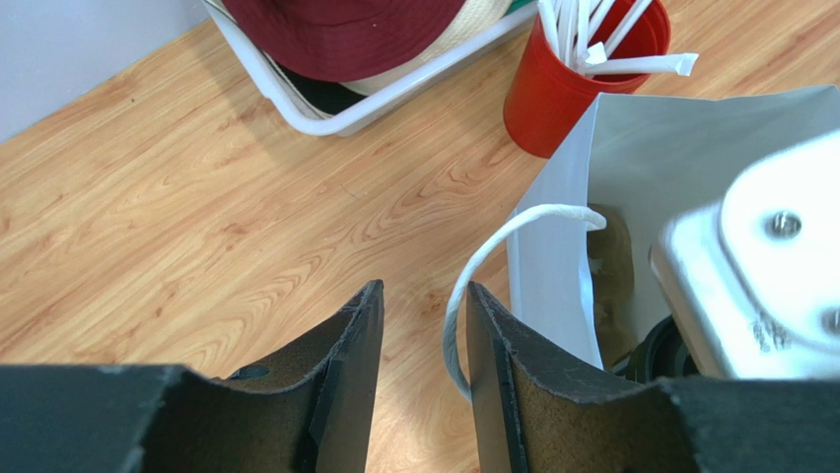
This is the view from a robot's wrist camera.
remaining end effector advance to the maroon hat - 27.5 centimetres
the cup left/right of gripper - right
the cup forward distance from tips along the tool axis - 24.9 centimetres
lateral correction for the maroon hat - left
